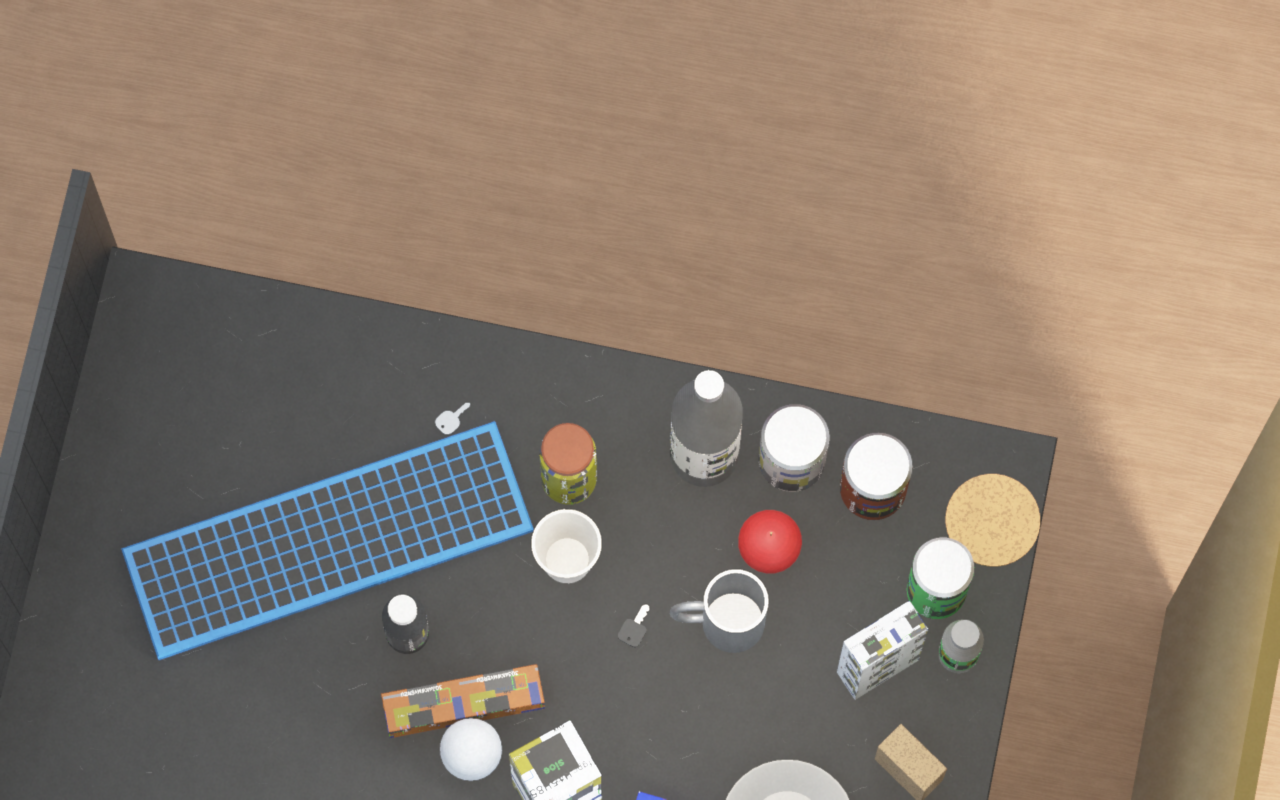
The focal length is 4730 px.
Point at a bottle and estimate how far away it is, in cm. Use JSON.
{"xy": [960, 646], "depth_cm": 507.1}
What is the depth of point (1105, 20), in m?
6.162
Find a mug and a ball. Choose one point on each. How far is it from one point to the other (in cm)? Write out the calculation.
Mug: at (729, 611), depth: about 518.4 cm
Ball: at (470, 749), depth: about 508.2 cm
Offset in the image plane: about 31.5 cm
Depth offset = 518.4 - 508.2 = 10.2 cm
Straight-line distance = sqrt(offset in the image plane^2 + depth offset^2) = sqrt(31.5^2 + 10.2^2) = 33.1 cm
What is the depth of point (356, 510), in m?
5.201
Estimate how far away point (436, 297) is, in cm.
606.4
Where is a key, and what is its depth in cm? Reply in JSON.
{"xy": [450, 420], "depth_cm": 523.8}
